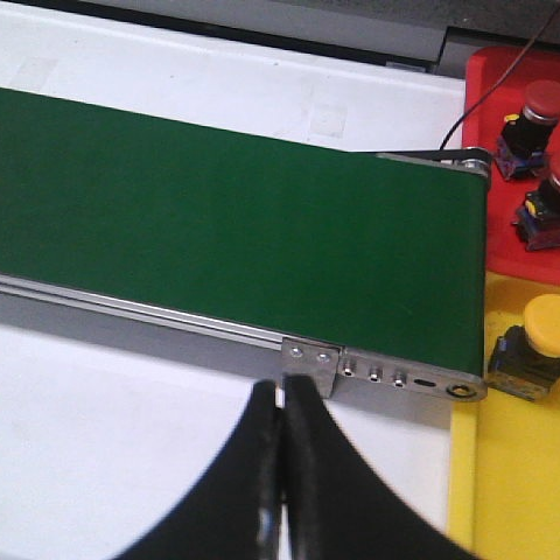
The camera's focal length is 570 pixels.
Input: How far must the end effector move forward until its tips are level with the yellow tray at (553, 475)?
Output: 18.4 cm
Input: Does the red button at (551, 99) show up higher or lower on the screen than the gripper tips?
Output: higher
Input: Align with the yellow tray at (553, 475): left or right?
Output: right
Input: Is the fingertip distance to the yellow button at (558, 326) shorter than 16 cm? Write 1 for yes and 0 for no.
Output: 0
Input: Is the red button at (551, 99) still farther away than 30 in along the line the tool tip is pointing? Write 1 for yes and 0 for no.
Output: 0
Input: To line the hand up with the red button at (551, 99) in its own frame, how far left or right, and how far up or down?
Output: 19.3 cm to the right, then 3.7 cm up
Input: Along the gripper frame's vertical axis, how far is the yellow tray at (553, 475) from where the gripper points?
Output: 16.8 cm down
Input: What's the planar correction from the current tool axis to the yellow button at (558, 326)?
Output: 14.9 cm to the right, then 7.1 cm down
